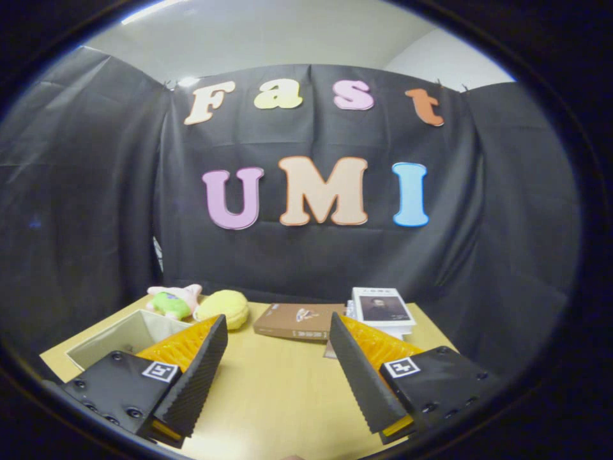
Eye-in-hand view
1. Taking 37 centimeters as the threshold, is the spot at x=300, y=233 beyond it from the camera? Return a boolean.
true
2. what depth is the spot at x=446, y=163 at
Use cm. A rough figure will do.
Its depth is about 81 centimeters.
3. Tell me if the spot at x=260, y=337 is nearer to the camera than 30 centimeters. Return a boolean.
false
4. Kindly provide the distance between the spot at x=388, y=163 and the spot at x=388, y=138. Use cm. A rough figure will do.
Around 15 centimeters.
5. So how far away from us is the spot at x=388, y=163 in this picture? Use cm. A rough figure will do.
Depth: 85 centimeters.
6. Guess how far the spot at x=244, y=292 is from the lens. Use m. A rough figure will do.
The camera is 0.95 meters from the spot at x=244, y=292.
